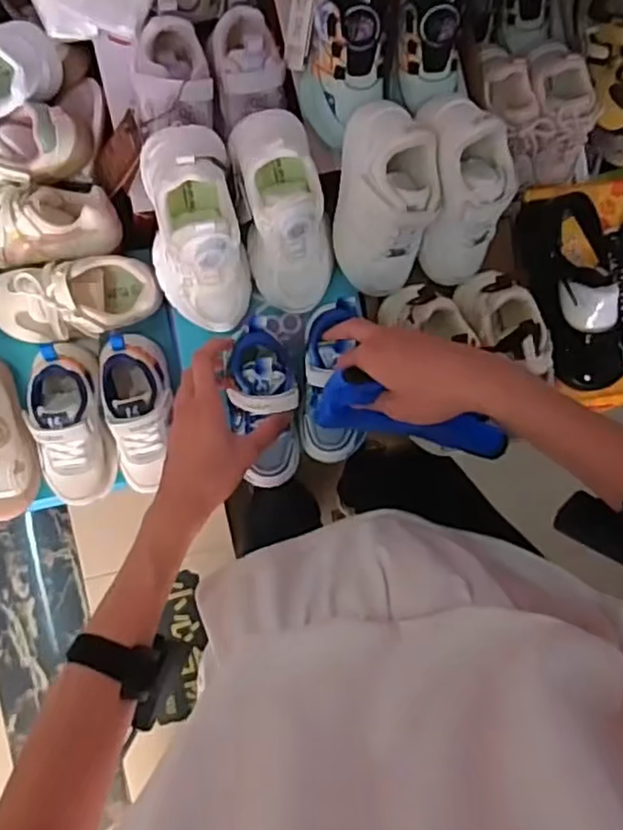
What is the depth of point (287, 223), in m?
0.591
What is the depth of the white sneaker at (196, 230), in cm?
61.9
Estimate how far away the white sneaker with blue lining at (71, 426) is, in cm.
67.5
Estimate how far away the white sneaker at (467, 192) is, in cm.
64.5
